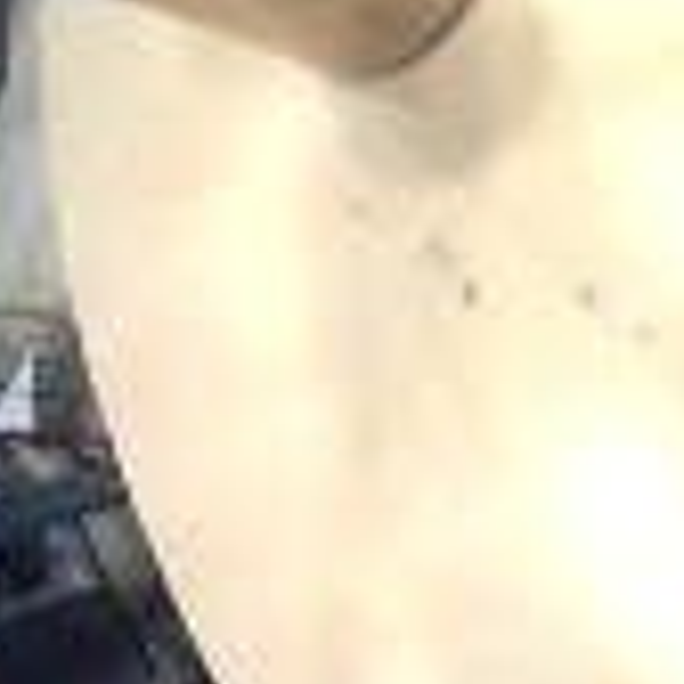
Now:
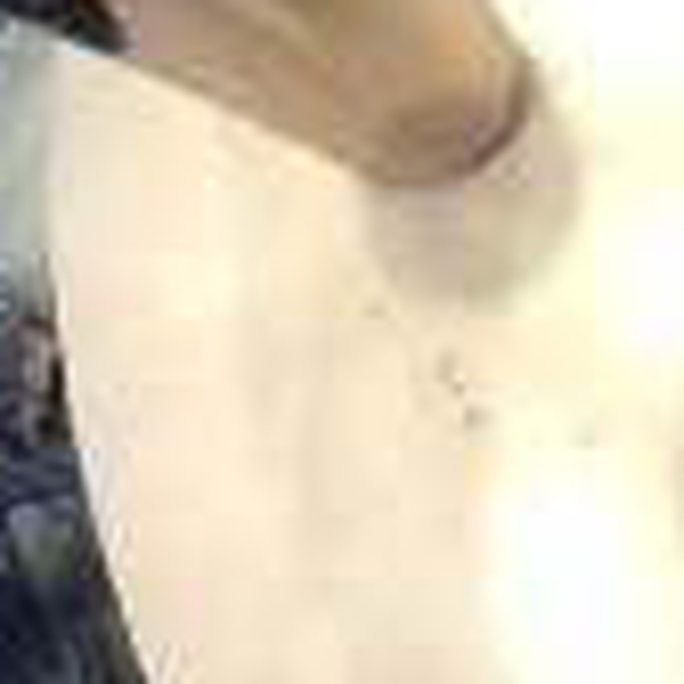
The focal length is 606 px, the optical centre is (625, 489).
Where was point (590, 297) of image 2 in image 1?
[602, 163]
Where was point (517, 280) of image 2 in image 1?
[523, 160]
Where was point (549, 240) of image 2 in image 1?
[552, 113]
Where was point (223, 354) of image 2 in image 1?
[243, 294]
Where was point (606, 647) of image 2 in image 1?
[663, 543]
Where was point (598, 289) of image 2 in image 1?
[609, 153]
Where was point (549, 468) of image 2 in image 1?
[580, 352]
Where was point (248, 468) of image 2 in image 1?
[279, 404]
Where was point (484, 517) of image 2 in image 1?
[518, 415]
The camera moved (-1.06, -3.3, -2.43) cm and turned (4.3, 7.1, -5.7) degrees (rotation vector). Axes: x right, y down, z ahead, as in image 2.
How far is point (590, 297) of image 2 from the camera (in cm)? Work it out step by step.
Same point in image 1: (602, 163)
Lens distortion: too large to triangulate
Depth ≈ 26.6 cm
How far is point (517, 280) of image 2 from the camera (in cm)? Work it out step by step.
Same point in image 1: (523, 160)
Lens distortion: too large to triangulate
Depth ≈ 26.9 cm
